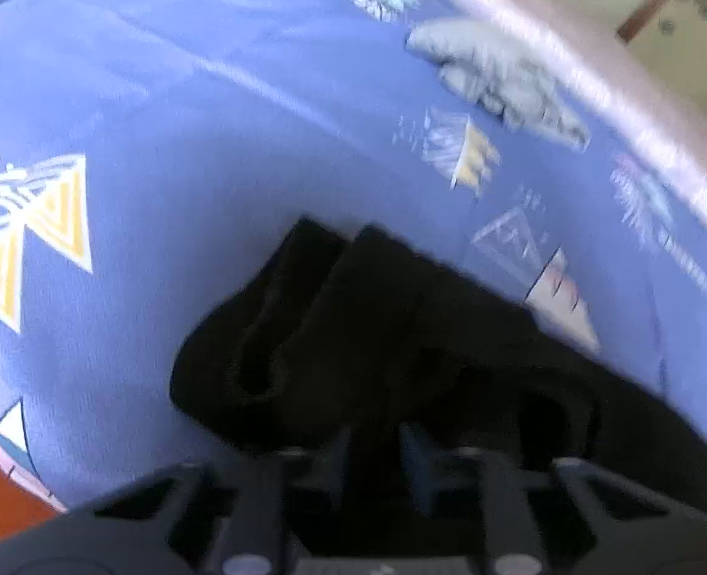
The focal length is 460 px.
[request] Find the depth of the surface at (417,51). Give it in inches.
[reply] approx. 19.5 inches
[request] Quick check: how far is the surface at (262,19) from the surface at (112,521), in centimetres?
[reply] approx. 44.7 centimetres
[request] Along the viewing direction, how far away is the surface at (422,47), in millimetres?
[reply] approx. 486 millimetres
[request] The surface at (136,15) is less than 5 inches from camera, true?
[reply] no
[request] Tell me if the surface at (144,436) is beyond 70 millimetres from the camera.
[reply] yes
